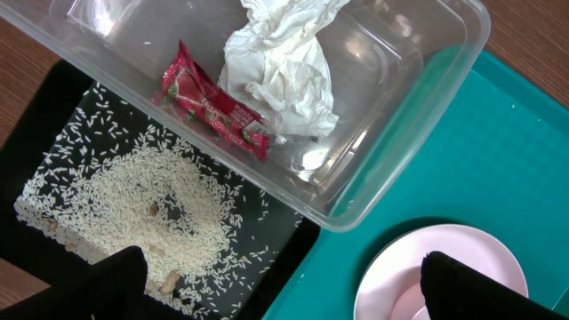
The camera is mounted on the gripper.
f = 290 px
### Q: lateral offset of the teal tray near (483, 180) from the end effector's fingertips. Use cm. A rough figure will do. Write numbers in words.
Twenty-one centimetres to the right

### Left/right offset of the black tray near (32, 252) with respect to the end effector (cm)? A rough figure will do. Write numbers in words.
Twenty-five centimetres to the left

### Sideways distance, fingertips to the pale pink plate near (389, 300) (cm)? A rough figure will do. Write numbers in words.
Eleven centimetres to the right

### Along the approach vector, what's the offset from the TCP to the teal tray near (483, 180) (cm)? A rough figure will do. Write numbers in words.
Twenty centimetres

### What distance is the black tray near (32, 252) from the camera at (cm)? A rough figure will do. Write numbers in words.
Twenty-nine centimetres

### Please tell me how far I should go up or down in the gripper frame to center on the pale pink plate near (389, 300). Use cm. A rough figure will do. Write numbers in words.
Twenty centimetres down

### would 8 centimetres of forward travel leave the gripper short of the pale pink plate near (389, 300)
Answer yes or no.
Yes

